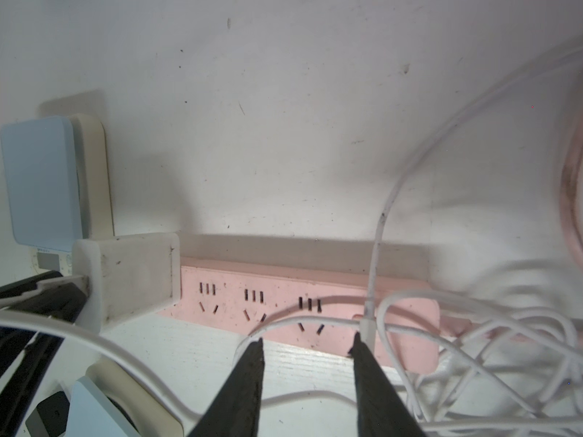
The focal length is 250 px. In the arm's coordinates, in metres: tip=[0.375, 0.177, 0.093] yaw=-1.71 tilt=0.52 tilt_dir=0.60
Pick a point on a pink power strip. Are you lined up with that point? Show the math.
Pink power strip: pixel (235, 296)
Where the gripper would land: (341, 297)
Offset right in the image ≈ -0.079 m
Offset up in the image ≈ -0.011 m
Image right, in the arm's axes = (cos(yaw), sin(yaw)) = (cos(-1.71), sin(-1.71)) = (-0.139, -0.990)
Image up, in the arm's axes = (-sin(yaw), cos(yaw)) = (0.990, -0.139)
Move = offset right × image right + offset up × image up = -0.079 × (-0.139, -0.990) + (-0.011) × (0.990, -0.139) = (0.000, 0.080) m
Goal = tip + move = (0.375, 0.177) + (0.000, 0.080) = (0.375, 0.257) m
Distance to move = √(0.000² + 0.080²) = 0.080 m
Lined up (within 0.02 m)? 0.080 ≥ 0.02, so no
